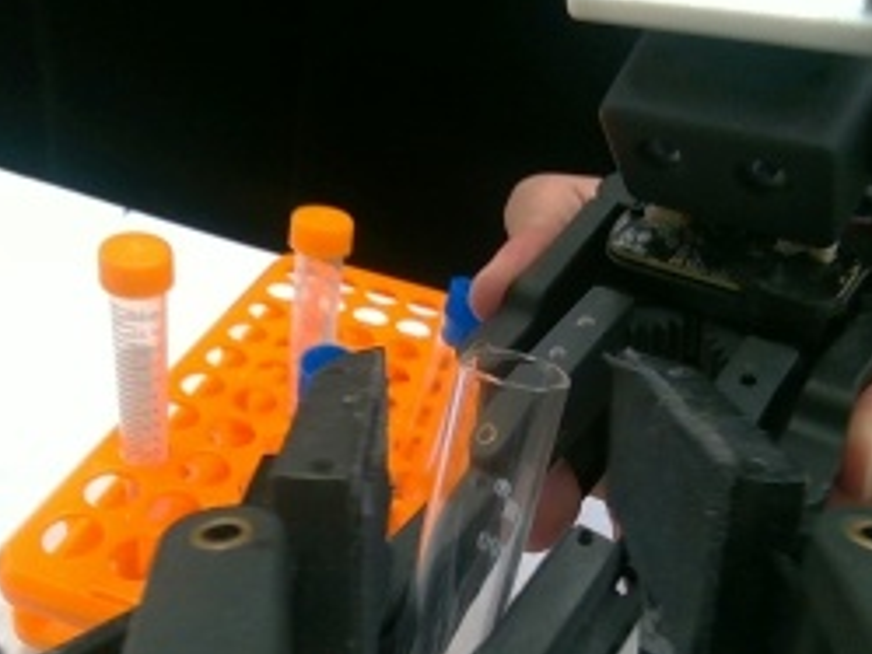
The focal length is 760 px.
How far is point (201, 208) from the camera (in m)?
1.23
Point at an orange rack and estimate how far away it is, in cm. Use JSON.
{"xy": [75, 554], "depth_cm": 23.7}
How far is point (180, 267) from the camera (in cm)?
47.2
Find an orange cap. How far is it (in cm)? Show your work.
Location: (138, 271)
Edge pixels: (99, 264), (173, 264)
Apparent size = 173 - 99 = 74 px
Real size ≈ 2.0 cm
Depth = focal length * real size / apparent size = 760 * 2.0 / 74 = 20.5 cm
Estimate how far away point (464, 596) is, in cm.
10.7
